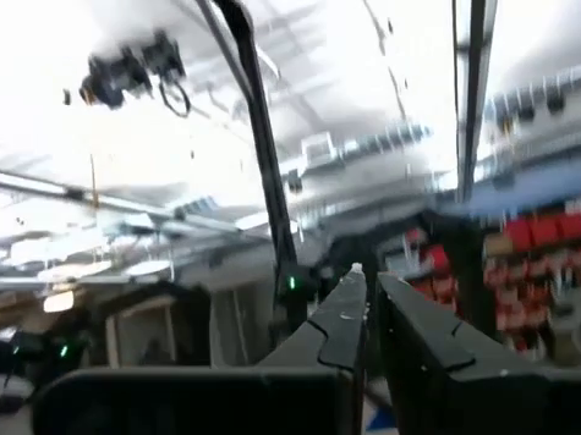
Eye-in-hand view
Estimate the camera's range to the surface at (296,82). The range from the camera to the surface at (296,82) is 10.0 ft.
Can you tell if the surface at (389,321) is closer to the camera than the surface at (42,161)? True or false? True.
What's the range from the camera to the surface at (0,177)? Judging by eye, the surface at (0,177) is 11.3 ft from the camera.
Estimate depth: the surface at (60,247). Seen from the camera, the surface at (60,247) lies at a depth of 16.5 ft.
What distance separates the surface at (122,124) from the camera? Seen from the camera, the surface at (122,124) lies at a depth of 10.7 ft.
The surface at (54,154) — depth? The distance from the camera to the surface at (54,154) is 11.3 ft.
